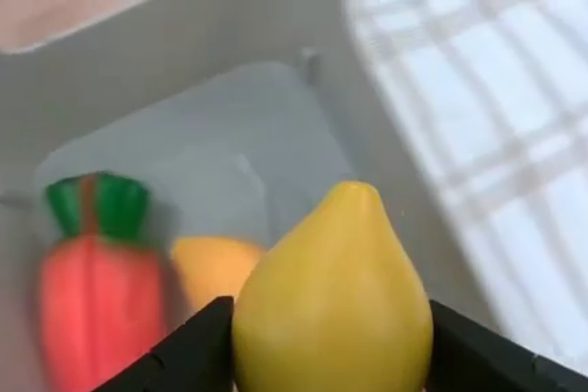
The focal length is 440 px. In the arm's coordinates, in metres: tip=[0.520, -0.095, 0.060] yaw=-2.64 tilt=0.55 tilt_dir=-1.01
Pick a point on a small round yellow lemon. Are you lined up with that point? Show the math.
Small round yellow lemon: pixel (333, 325)
Going straight down, the gripper lands at: (337, 324)
Offset right in the image: about -0.002 m
Offset up in the image: about -0.001 m
Image right, in the arm's axes = (cos(yaw), sin(yaw)) = (cos(-2.64), sin(-2.64)) = (-0.877, -0.481)
Image up, in the arm's axes = (-sin(yaw), cos(yaw)) = (0.481, -0.877)
Move = offset right * image right + offset up * image up = -0.002 * (-0.877, -0.481) + (-0.001) * (0.481, -0.877) = (0.001, 0.002) m
Goal = tip + move = (0.520, -0.095) + (0.001, 0.002) = (0.521, -0.093) m
Length of the move = sqrt(0.001^2 + 0.002^2) = 0.002 m
Lined up (within 0.02 m)? 0.002 < 0.02, so yes
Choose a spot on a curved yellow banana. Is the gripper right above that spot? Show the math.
Curved yellow banana: pixel (210, 272)
Going straight down, the gripper lands at: (337, 324)
Offset right in the image: about -0.037 m
Offset up in the image: about 0.017 m
Image right, in the arm's axes = (cos(yaw), sin(yaw)) = (cos(-2.64), sin(-2.64)) = (-0.877, -0.481)
Image up, in the arm's axes = (-sin(yaw), cos(yaw)) = (0.481, -0.877)
Move = offset right * image right + offset up * image up = -0.037 * (-0.877, -0.481) + 0.017 * (0.481, -0.877) = (0.041, 0.003) m
Goal = tip + move = (0.520, -0.095) + (0.041, 0.003) = (0.561, -0.092) m
Length of the move = sqrt(0.041^2 + 0.003^2) = 0.041 m
Lined up (within 0.02 m)? 0.041 >= 0.02, so no
